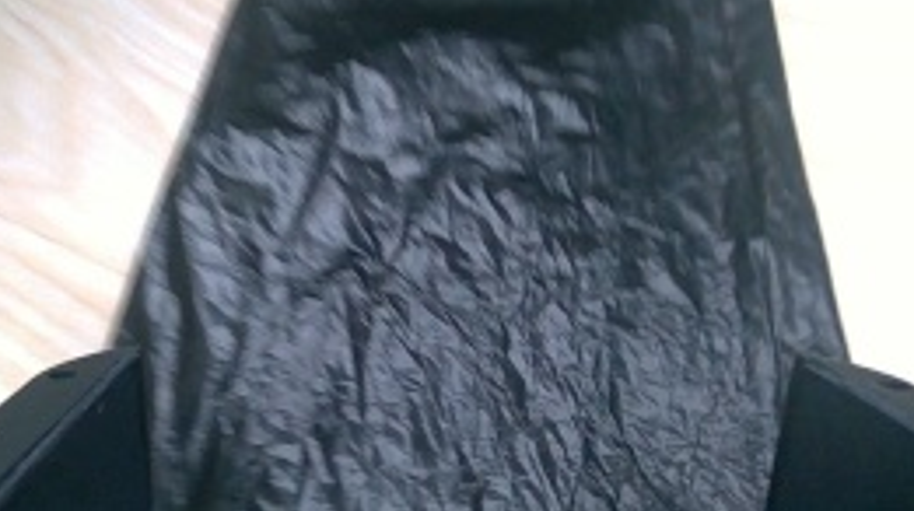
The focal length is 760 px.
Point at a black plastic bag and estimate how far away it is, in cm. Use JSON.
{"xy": [481, 302], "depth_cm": 13.1}
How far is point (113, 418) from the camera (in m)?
0.079
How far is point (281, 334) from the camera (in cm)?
12.8
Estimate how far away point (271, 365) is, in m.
0.125
